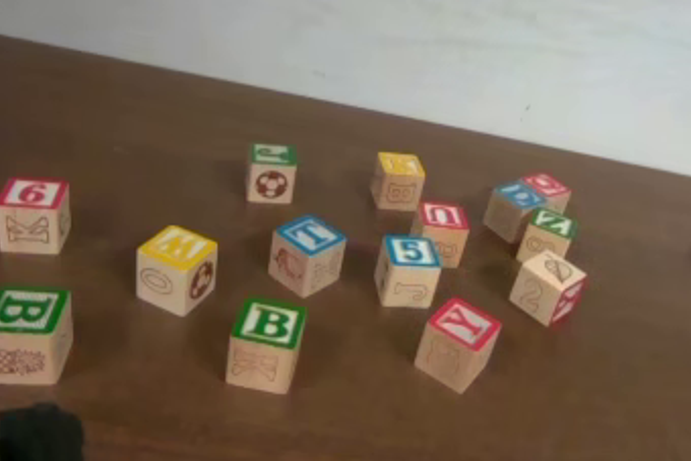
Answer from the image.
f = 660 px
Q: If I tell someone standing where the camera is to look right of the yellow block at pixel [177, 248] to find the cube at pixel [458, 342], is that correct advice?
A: yes
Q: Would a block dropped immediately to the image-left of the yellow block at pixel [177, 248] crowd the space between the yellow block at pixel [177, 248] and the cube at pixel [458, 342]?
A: no
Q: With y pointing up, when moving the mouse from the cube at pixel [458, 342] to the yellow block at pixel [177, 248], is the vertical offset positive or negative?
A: positive
